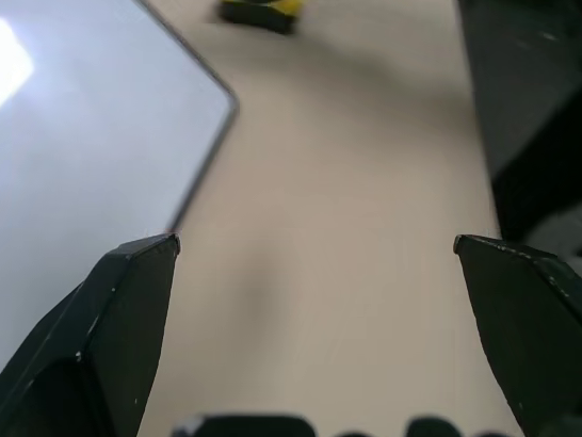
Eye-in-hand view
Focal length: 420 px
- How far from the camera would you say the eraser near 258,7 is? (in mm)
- Depth: 324 mm.
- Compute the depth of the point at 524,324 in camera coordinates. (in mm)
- 77 mm or so.
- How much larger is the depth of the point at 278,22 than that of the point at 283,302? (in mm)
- by 128 mm
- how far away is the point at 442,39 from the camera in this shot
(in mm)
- It's 358 mm away.
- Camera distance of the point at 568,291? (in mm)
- Roughly 68 mm from the viewpoint.
